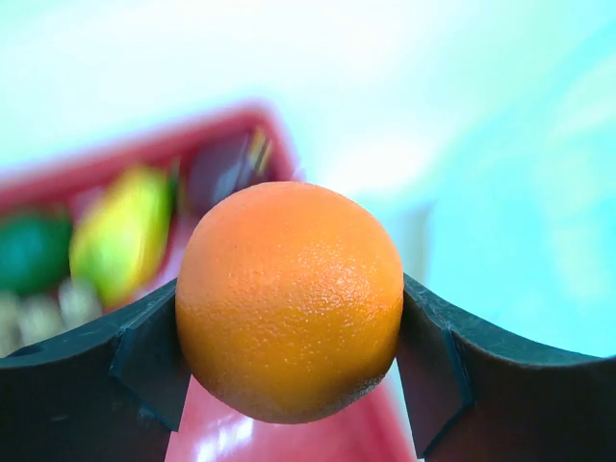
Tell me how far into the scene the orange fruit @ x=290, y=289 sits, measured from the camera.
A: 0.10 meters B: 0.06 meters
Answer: A
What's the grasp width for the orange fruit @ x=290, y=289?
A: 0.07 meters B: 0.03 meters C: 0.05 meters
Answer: A
